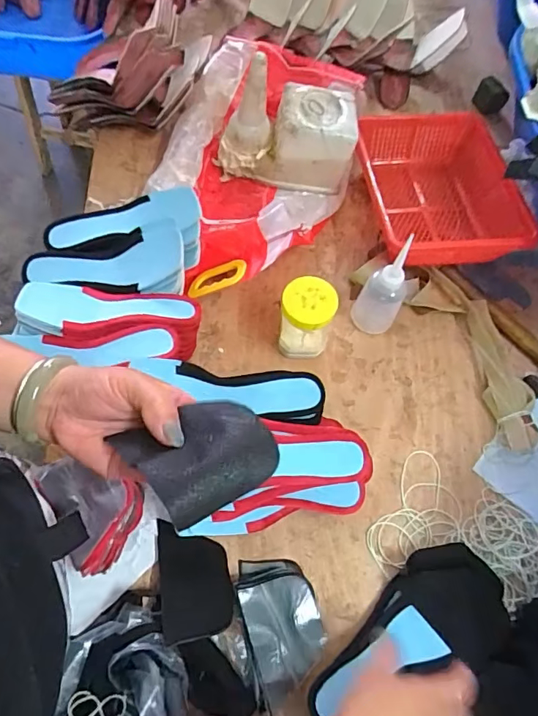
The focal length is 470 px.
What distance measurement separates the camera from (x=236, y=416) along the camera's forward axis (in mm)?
303

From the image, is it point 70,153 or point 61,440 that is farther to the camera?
point 70,153

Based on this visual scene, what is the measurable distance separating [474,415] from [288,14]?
825 mm

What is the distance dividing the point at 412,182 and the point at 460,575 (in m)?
0.658

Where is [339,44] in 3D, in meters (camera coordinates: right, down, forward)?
(0.134, -0.598, 0.916)

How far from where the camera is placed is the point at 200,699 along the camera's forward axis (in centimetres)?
49.4

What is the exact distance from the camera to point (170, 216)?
663 mm

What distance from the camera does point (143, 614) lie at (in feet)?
1.699

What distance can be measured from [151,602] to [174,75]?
2.777 feet

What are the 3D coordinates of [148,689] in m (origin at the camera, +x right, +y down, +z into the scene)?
(-0.122, 0.335, 0.467)

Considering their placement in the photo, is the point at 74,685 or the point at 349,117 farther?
the point at 349,117

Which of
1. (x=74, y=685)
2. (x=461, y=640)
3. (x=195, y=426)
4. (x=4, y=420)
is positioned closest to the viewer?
(x=195, y=426)

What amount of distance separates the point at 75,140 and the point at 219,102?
40.07 inches

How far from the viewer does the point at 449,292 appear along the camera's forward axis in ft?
2.525

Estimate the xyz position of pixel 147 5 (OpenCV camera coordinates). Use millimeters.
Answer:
(-239, -695, 942)

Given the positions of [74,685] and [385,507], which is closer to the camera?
[74,685]

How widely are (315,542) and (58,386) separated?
1.298 ft

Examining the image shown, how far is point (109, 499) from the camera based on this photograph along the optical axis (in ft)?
1.760

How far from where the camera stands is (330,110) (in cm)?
75.8

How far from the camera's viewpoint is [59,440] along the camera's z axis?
331 millimetres

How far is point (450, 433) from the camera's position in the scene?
0.664 m

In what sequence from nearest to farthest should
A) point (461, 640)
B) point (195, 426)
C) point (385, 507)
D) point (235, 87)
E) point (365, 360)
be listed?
1. point (195, 426)
2. point (461, 640)
3. point (385, 507)
4. point (365, 360)
5. point (235, 87)

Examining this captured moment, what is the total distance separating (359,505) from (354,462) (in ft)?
0.216
